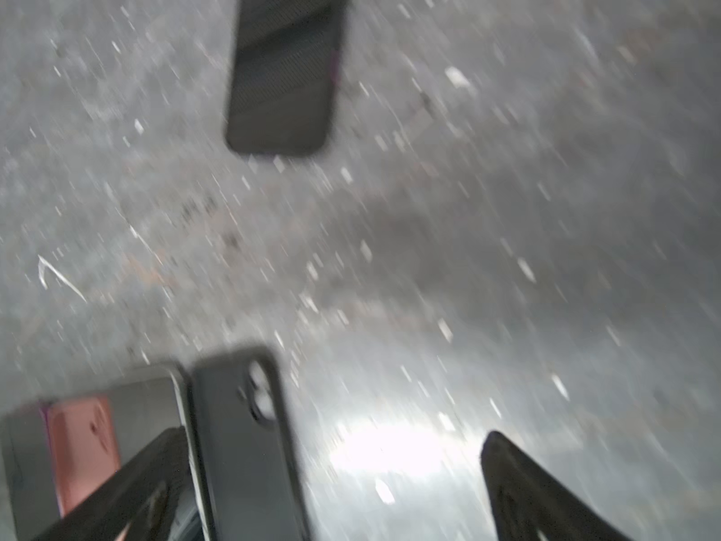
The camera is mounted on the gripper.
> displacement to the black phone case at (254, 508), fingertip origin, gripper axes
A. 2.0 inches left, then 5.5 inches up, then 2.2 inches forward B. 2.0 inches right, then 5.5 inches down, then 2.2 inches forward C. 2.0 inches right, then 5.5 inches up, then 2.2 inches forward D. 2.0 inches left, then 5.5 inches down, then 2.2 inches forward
D
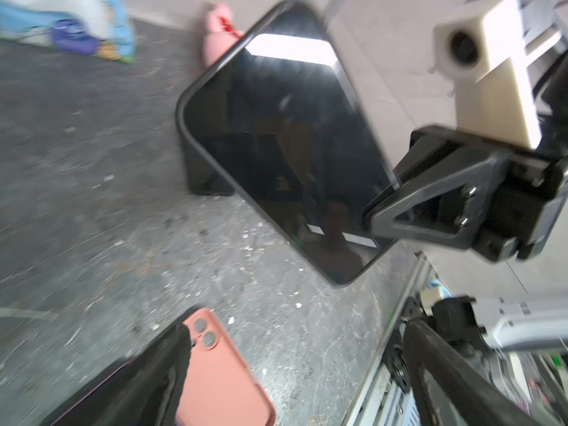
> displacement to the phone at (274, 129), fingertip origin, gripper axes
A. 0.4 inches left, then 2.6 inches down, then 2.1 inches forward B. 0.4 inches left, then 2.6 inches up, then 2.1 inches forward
B
